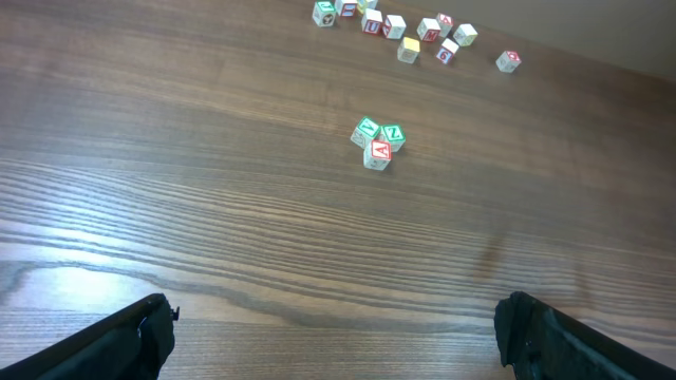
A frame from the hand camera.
[request] How far are the pincers' tips from the cube at (367,131)?
[reply] 16.4 inches
